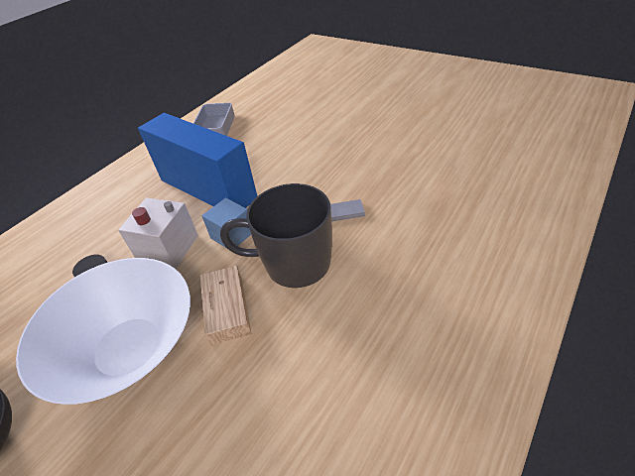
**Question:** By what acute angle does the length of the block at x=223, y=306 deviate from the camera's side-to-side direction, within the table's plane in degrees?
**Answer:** 75

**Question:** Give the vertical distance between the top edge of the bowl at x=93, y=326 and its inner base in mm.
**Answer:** 49

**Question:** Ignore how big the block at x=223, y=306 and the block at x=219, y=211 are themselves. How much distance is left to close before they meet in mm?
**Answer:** 47

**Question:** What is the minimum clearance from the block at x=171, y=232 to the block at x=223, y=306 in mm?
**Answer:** 53

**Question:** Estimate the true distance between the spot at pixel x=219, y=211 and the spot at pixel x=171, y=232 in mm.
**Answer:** 65

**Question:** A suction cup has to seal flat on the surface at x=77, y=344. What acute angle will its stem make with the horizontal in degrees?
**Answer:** 44

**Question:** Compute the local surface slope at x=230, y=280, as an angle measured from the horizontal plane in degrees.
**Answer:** 0

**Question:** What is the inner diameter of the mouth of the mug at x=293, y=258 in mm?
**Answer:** 87

